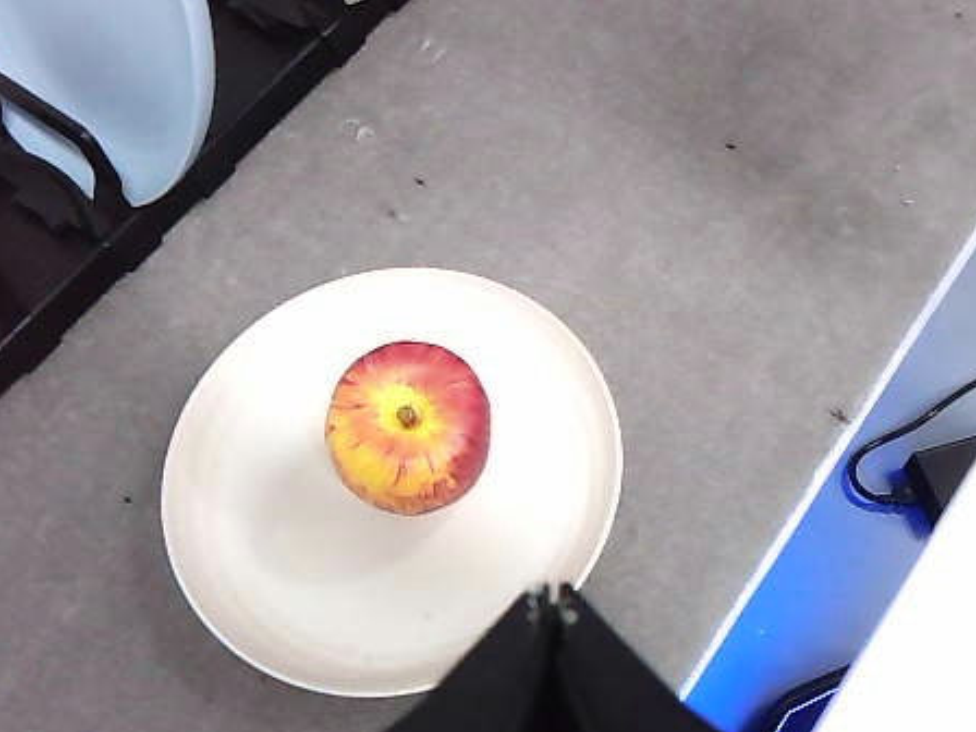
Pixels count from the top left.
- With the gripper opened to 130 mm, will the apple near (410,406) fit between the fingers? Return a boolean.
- True
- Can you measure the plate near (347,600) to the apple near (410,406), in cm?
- 9.2 cm.
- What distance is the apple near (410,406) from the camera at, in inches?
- 16.1 in.
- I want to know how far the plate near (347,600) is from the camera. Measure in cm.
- 43.1 cm.
